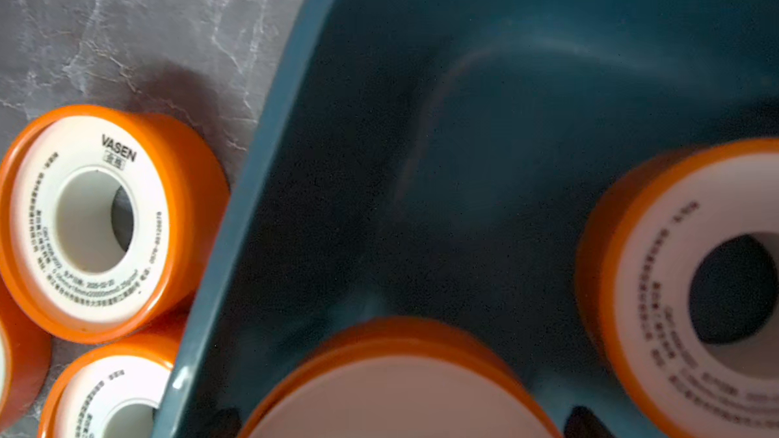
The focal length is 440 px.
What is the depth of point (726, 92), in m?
0.116
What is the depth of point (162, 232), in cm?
13.4
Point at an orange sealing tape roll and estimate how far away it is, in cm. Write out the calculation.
Position in the image: (89, 281)
Edges: (61, 337), (137, 114)
Size in the image = √((137 - 61)² + (337 - 114)²) = 236 px
Actual size ≈ 7.2 cm
Depth = focal length · actual size / size in the image = 440 · 7.2 / 236 = 13.4 cm
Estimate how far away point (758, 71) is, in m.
0.109
